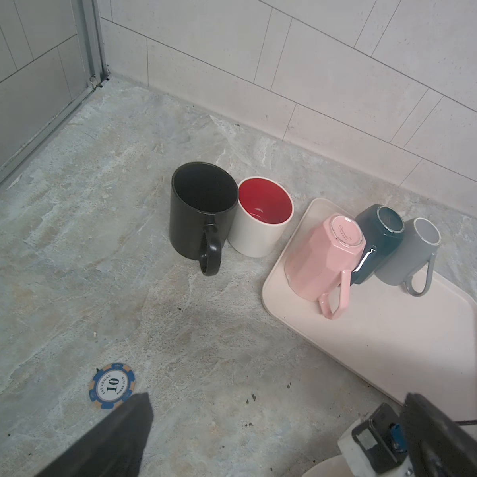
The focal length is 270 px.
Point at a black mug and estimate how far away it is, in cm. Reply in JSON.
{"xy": [205, 189], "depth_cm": 36.6}
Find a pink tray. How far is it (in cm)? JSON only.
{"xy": [406, 342], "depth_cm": 42.7}
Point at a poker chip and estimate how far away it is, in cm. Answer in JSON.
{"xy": [112, 384], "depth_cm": 27.1}
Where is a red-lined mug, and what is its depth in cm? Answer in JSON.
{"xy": [266, 207], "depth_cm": 42.3}
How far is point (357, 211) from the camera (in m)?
0.565
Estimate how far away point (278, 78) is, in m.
0.543
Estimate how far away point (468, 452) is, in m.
0.064
